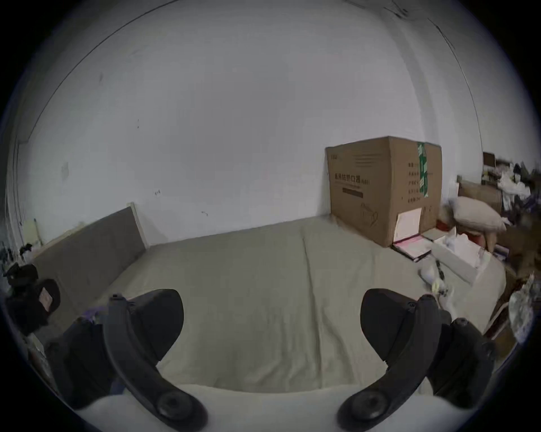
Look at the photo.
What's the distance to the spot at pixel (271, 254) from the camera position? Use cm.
74.4 cm

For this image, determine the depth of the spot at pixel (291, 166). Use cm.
105.5 cm

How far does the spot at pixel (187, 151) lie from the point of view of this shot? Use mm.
931 mm

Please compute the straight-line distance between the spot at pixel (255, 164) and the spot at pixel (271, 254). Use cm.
60.2 cm

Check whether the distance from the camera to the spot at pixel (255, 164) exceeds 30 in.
Yep

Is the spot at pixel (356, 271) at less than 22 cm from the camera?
Nope

